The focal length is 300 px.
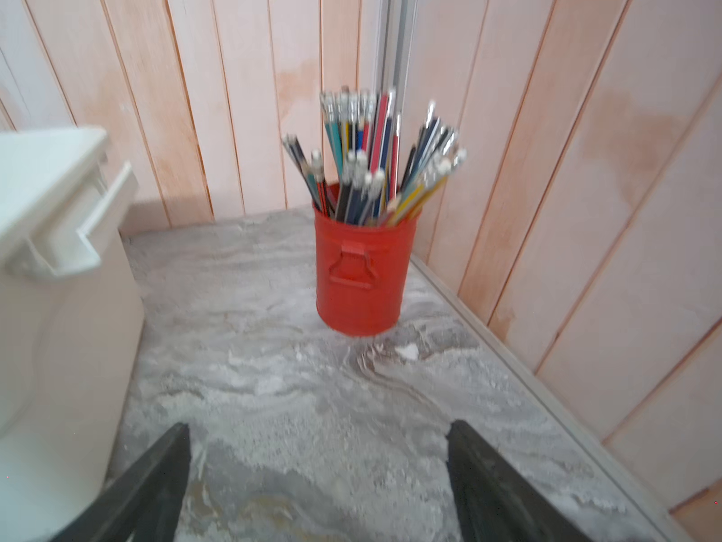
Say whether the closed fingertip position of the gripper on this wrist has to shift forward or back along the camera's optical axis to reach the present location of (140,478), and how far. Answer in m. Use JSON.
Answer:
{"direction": "back", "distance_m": 0.029}

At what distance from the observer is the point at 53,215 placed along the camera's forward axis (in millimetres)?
130

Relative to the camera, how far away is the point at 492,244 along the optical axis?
366 mm

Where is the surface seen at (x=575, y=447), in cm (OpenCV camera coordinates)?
(15.1, 11.8, 24.5)

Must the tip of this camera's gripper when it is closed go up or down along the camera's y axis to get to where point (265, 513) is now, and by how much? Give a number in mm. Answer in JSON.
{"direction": "down", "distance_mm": 95}

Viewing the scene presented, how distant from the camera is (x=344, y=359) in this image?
0.280m

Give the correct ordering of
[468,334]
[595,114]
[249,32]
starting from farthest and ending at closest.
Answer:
[249,32] → [468,334] → [595,114]

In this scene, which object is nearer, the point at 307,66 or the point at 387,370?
the point at 387,370

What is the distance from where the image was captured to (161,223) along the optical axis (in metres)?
0.424

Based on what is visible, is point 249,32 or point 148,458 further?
point 249,32

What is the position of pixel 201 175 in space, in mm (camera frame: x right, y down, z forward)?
(-239, -133, 418)

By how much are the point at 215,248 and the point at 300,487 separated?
1.002 feet

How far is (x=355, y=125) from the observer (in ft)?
0.791

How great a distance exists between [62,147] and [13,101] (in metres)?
0.204

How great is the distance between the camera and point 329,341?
294 millimetres

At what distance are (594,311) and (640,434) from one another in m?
0.091

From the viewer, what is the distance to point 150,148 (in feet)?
1.229

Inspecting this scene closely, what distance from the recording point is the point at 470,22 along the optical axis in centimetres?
33.3

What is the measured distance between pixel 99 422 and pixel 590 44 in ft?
1.402

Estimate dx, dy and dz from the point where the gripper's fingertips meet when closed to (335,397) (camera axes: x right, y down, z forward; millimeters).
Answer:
(-8, 49, 157)

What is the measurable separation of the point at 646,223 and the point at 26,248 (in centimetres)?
36.5

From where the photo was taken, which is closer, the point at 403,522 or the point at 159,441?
the point at 159,441

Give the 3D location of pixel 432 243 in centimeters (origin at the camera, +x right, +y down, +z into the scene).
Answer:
(10.0, -3.8, 46.5)

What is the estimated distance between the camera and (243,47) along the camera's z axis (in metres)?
0.368

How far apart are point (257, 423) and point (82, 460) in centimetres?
10.8

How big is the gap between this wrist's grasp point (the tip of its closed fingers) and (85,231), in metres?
0.130

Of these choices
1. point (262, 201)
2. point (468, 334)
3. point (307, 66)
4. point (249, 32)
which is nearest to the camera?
point (468, 334)
